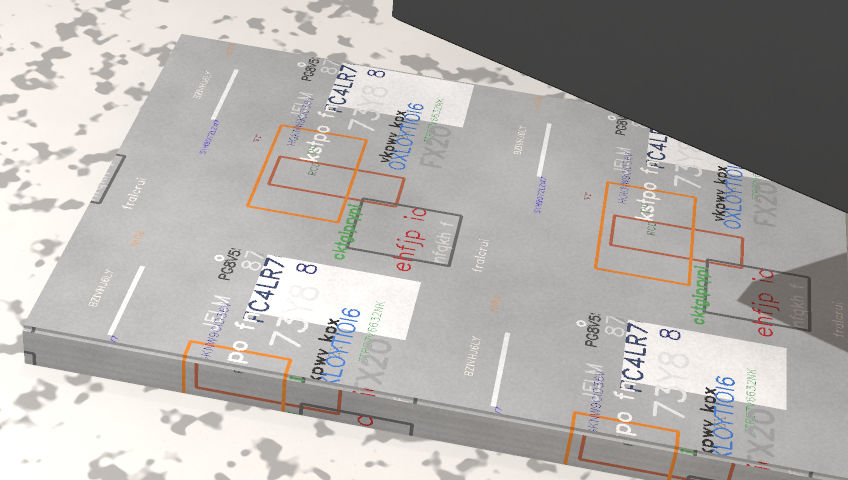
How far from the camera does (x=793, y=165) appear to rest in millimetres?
292

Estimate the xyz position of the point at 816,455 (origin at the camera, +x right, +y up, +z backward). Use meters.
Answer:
(0.093, -0.051, -0.400)

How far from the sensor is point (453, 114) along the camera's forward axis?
49.7 centimetres

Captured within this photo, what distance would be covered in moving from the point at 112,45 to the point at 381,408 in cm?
18.3

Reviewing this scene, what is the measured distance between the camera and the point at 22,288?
0.438 metres

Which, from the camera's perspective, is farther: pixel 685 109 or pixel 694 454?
pixel 694 454

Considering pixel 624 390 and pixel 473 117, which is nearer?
pixel 624 390

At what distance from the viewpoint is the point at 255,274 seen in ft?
1.420

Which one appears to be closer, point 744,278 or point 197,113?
point 744,278

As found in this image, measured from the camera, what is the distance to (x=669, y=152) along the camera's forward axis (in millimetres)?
492

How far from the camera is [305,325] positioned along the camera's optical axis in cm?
41.9

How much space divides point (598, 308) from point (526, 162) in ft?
0.208

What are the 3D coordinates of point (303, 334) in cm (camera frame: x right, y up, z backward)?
(-3.0, -2.3, -41.7)

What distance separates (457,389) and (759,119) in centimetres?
13.8

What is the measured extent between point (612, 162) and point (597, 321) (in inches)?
2.76

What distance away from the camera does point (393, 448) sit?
0.406 meters

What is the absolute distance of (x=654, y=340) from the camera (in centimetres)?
42.7
